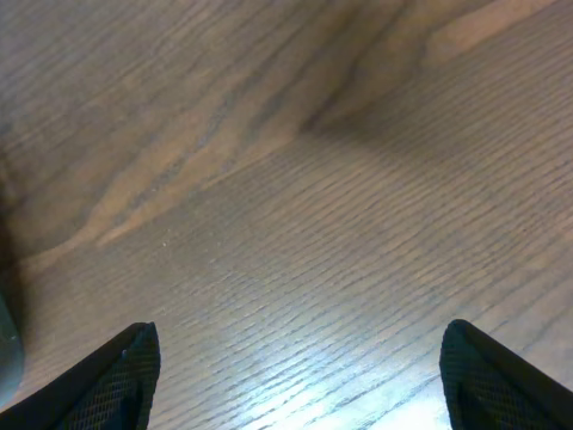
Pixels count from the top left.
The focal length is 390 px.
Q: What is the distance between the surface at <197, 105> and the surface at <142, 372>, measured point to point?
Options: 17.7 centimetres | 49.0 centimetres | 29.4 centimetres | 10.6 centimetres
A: 17.7 centimetres
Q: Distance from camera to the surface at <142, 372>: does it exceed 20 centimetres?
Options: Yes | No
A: No
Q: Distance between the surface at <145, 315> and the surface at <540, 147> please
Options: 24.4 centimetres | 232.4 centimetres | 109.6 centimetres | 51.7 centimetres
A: 24.4 centimetres
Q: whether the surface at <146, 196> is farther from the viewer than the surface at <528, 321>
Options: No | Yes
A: Yes
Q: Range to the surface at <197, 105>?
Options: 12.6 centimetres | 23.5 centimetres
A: 23.5 centimetres
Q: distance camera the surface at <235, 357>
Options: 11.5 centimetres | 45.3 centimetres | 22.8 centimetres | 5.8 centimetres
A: 22.8 centimetres
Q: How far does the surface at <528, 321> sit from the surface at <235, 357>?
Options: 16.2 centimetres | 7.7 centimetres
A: 16.2 centimetres
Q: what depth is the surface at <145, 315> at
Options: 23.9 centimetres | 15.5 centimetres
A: 23.9 centimetres
